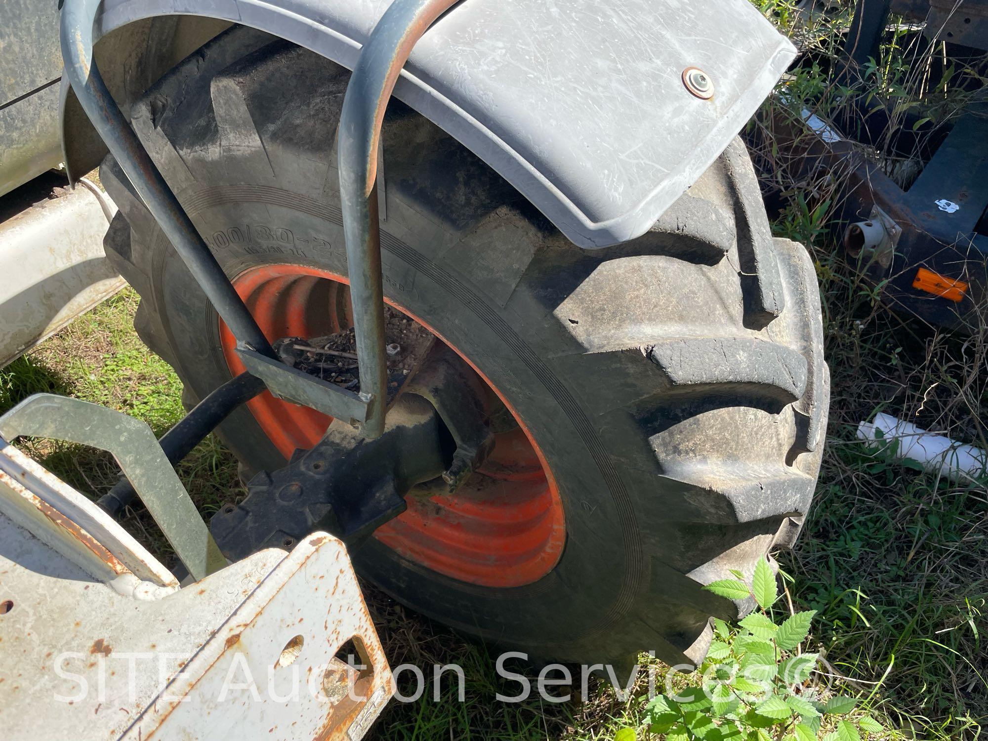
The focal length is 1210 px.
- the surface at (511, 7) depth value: 133 centimeters
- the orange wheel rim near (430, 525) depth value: 188 centimeters
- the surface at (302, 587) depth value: 123 centimeters
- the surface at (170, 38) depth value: 160 centimeters
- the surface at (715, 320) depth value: 146 centimeters
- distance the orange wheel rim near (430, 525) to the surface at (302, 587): 65 centimeters
